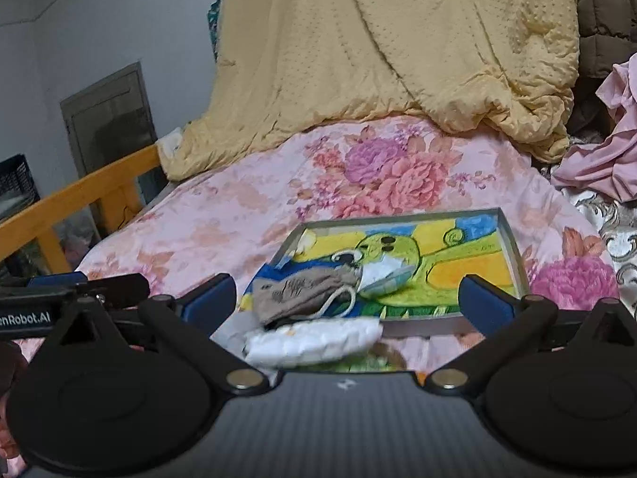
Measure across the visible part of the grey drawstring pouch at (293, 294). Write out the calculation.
Physical size ≈ 13.4 cm
Edges: (252, 303), (358, 282)
Size in the image = sqrt((358 - 252)^2 + (303 - 282)^2) = 108 px
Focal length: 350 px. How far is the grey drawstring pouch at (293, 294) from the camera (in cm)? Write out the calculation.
Depth = focal length * physical size / size in the image = 350 * 13.4 / 108 = 43.4 cm
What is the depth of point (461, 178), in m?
0.654
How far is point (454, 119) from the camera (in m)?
0.683
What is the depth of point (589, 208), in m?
0.439
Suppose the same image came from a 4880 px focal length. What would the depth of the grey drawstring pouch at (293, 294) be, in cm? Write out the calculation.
Depth = focal length * physical size / size in the image = 4880 * 13.4 / 108 = 605.5 cm
